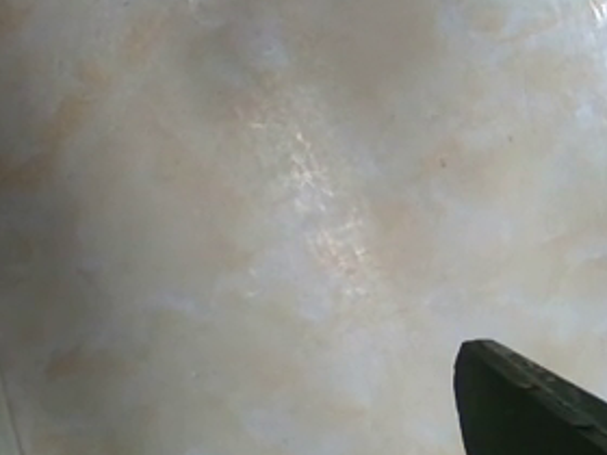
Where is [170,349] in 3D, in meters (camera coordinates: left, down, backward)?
(0.044, 0.041, -0.279)

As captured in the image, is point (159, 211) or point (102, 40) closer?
point (102, 40)

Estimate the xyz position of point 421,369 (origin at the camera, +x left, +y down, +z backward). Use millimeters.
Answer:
(-37, 45, -273)

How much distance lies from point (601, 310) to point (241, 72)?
0.126m

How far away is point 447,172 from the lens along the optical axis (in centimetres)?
24.5

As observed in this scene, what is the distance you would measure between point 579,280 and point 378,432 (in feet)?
0.268

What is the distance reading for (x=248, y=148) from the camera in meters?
0.248

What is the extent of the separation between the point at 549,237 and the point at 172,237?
0.111 meters

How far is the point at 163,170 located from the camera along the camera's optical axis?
0.254 m

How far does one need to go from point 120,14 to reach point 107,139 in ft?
0.125

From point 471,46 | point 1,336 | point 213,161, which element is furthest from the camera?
point 1,336

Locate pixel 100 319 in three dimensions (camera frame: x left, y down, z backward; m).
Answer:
(0.067, 0.031, -0.277)

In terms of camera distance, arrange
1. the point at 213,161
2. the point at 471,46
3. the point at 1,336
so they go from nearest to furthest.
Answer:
the point at 471,46
the point at 213,161
the point at 1,336

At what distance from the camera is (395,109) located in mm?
240

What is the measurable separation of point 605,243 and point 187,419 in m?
0.145

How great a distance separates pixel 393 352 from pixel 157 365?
78 millimetres

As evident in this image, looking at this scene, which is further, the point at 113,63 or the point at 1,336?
the point at 1,336

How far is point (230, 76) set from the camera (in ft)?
0.789

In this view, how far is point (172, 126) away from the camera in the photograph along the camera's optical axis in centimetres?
24.8

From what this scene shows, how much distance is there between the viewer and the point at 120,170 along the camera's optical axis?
255mm

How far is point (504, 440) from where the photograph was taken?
130mm

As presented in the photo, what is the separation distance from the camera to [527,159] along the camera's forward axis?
0.241 m

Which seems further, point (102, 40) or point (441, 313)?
point (441, 313)
